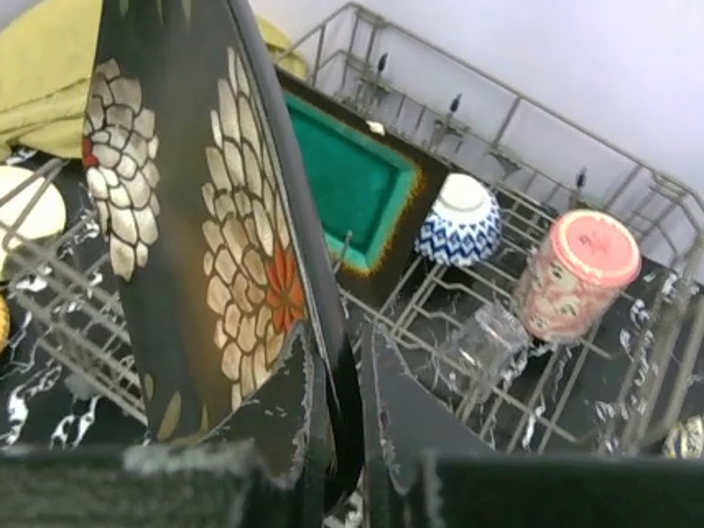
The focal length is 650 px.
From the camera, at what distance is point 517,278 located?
75.4cm

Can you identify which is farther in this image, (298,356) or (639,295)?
(639,295)

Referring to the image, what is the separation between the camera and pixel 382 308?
69.7 centimetres

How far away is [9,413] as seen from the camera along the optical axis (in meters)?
0.584

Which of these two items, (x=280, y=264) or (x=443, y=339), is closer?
(x=280, y=264)

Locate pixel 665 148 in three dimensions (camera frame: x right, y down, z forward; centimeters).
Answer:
(33.8, -12.4, 68.8)

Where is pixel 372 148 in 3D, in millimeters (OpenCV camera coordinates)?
(17, -96, 538)

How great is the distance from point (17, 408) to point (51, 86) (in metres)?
0.382

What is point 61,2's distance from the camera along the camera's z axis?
30.67 inches

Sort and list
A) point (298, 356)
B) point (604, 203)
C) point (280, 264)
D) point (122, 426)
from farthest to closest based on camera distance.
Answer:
1. point (604, 203)
2. point (122, 426)
3. point (280, 264)
4. point (298, 356)

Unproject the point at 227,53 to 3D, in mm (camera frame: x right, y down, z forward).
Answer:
(-34, -58, 175)

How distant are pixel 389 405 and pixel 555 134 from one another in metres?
0.685

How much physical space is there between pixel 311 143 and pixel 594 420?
1.344 ft

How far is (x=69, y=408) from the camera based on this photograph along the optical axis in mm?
595

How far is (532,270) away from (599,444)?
194 millimetres

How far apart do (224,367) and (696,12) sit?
1.863ft

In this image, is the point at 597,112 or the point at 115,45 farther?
the point at 597,112

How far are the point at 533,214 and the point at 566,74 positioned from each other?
7.18 inches

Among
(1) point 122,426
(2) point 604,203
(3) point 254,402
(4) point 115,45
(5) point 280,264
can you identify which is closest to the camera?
(3) point 254,402

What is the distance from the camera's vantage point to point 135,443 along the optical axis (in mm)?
588

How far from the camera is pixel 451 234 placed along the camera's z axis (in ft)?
2.219

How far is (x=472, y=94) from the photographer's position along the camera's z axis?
73.8 cm

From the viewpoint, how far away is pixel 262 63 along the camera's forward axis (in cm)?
15.7
